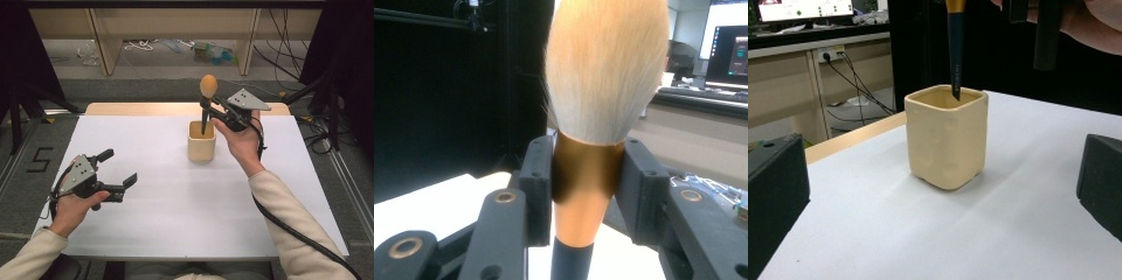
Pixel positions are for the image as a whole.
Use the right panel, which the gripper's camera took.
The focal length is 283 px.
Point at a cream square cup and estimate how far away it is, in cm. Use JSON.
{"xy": [946, 137], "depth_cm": 30.7}
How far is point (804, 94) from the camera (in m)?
1.530
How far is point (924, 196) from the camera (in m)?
0.340
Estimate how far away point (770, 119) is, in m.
1.464
